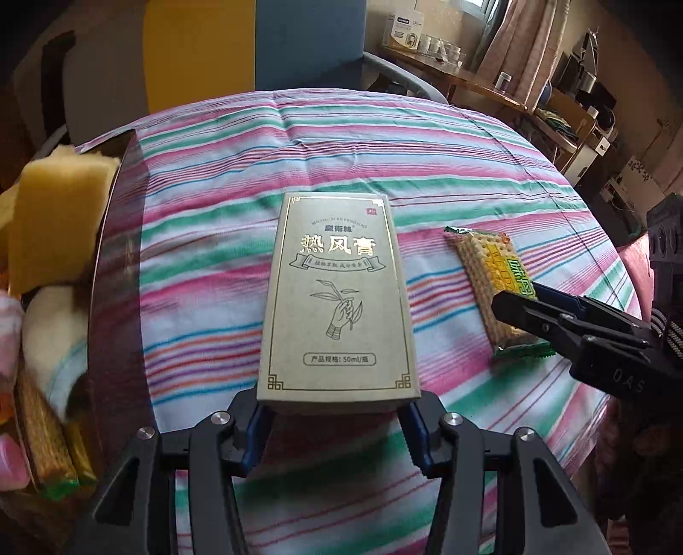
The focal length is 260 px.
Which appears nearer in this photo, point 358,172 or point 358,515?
point 358,515

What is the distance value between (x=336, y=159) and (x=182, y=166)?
150mm

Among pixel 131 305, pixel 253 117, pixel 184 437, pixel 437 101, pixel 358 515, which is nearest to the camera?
pixel 184 437

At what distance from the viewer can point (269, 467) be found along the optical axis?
100 millimetres

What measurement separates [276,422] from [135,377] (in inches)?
2.95

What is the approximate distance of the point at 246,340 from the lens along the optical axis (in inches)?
5.09

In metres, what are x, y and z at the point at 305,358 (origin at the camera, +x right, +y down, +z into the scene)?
(-0.010, 0.019, 0.082)

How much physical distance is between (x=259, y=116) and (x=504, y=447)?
0.350 metres

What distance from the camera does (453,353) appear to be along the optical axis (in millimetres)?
139

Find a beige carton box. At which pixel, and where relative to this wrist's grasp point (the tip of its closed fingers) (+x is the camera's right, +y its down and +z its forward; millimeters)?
(340, 299), offset (2, -34, -38)

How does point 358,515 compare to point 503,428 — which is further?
point 503,428

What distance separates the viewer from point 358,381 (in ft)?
0.258

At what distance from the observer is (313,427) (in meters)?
0.112

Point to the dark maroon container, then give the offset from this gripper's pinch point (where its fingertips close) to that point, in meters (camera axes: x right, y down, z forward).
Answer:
(113, 273), offset (-0.113, -0.047, -0.033)

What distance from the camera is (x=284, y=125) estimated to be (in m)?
0.248

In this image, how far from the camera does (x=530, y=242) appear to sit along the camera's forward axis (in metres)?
0.207

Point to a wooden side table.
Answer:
(491, 81)

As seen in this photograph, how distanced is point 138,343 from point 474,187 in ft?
1.056

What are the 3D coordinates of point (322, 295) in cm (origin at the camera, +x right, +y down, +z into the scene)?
(-0.5, -0.1, 9.3)

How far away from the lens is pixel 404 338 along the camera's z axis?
0.282ft
